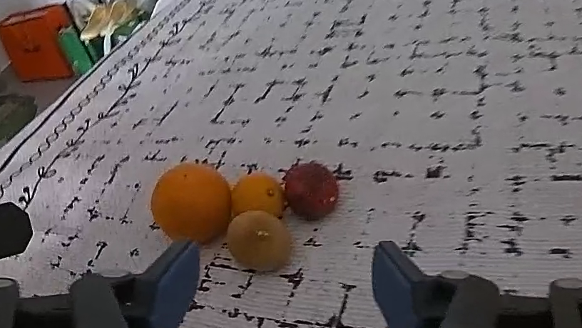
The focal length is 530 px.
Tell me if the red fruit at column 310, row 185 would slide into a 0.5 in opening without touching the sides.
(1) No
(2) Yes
1
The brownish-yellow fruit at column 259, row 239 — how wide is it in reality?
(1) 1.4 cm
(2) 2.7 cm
2
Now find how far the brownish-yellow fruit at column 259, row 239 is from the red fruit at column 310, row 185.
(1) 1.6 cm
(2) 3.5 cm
2
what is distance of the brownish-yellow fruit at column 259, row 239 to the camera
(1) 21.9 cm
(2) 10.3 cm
1
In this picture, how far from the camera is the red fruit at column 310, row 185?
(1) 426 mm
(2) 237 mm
2
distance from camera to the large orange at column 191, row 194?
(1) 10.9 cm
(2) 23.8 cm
2
